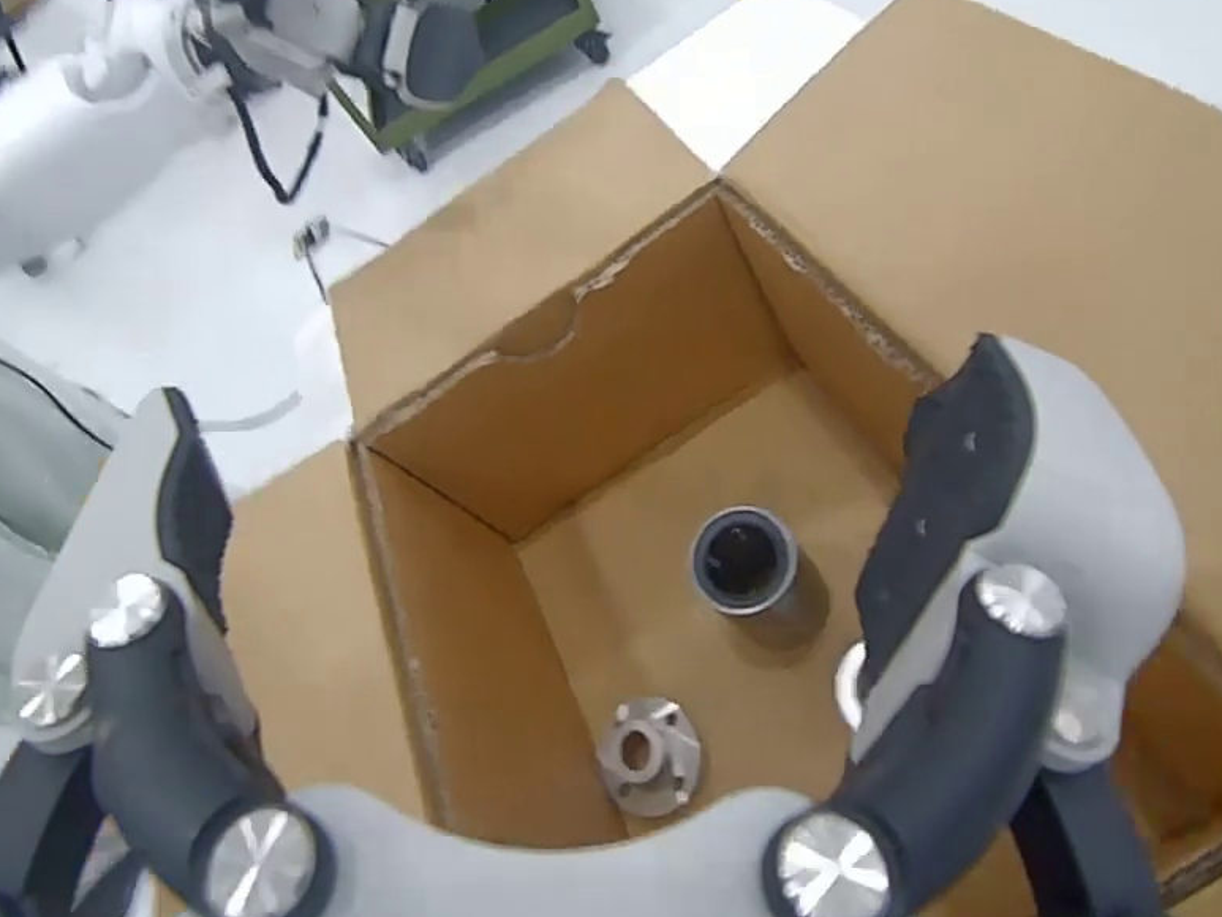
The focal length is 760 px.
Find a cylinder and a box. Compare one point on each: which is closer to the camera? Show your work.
Cylinder: at (748, 563), depth: about 36.9 cm
Box: at (622, 343), depth: about 41.2 cm
Depths: 36.9 < 41.2
Closer to the camera: cylinder
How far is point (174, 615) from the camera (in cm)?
7.9
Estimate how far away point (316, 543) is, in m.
0.360
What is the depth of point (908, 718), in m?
0.068
